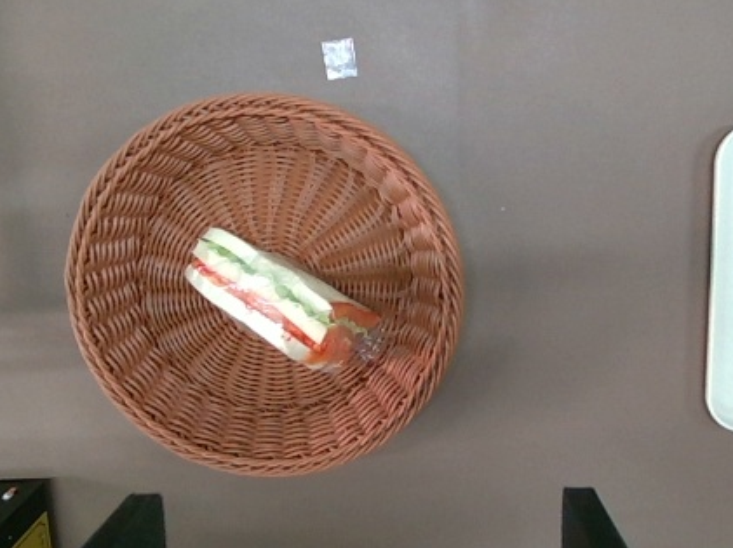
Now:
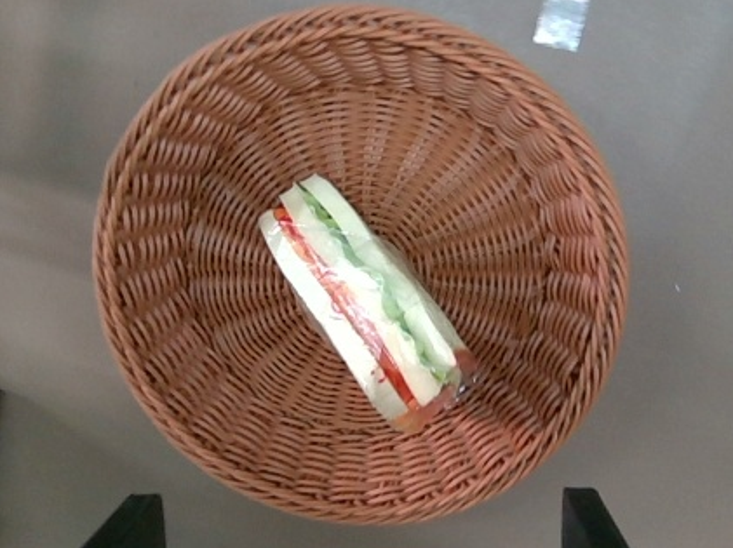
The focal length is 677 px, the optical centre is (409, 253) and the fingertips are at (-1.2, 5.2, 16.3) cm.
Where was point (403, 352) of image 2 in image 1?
[296, 315]
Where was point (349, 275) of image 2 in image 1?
[250, 283]
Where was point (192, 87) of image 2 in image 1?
[101, 200]
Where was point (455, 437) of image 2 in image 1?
[387, 376]
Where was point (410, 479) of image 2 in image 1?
[364, 418]
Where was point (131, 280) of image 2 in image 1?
[112, 352]
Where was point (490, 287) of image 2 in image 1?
[366, 260]
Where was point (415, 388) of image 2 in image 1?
[312, 335]
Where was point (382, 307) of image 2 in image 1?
[275, 293]
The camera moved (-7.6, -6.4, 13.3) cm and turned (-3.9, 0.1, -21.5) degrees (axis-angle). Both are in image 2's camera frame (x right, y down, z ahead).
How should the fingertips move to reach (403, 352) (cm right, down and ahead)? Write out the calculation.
Match in image 1: (296, 315)
Lens distortion: small
Corrected for the turn = (296, 315) rotated by (3.9, -0.1, 21.5) degrees = (289, 224)
Parallax in y = 224 - 352 = -128 px
Pixels from centre = 224 - 253 = -29 px
Depth = (focal length * move down - pixels from centre * move ahead) / parallax = (677 * (-6.4) - (-29) * 13.3) / (-128) = (-4332.8 - (-385.7)) / (-128) = -3947.1 / (-128) = 30.8 cm
Right of the camera = (x - centre x) * depth / focal length = (403 - 409) * 30.8 / 677 = -0.3 cm
Down from the camera = (y - centre y) * depth / focal length = (352 - 253) * 30.8 / 677 = 4.5 cm
From the fingertips = (right, down, depth) - fingertips = (-0.3, 4.5, 30.8) - (-1.2, 5.2, 16.3) = (0.9, -0.7, 14.5) cm
Would the fingertips close on that exact spot? no
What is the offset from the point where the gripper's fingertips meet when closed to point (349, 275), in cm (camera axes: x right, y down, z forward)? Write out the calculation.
Match in image 1: (250, 283)
Lens distortion: small
Corrected for the turn = (250, 283) rotated by (3.9, -0.1, 21.5) degrees = (257, 177)
Parallax in y = 177 - 275 = -98 px
Pixels from centre = 177 - 253 = -76 px
Depth = (focal length * move down - pixels from centre * move ahead) / parallax = (677 * (-6.4) - (-76) * 13.3) / (-98) = (-4332.8 - (-1010.8)) / (-98) = -3322 / (-98) = 33.9 cm
Right of the camera = (x - centre x) * depth / focal length = (349 - 409) * 33.9 / 677 = -3.0 cm
Down from the camera = (y - centre y) * depth / focal length = (275 - 253) * 33.9 / 677 = 1.1 cm
From the fingertips = (right, down, depth) - fingertips = (-3.0, 1.1, 33.9) - (-1.2, 5.2, 16.3) = (-1.8, -4.1, 17.6) cm
Would the fingertips close on that exact spot? no
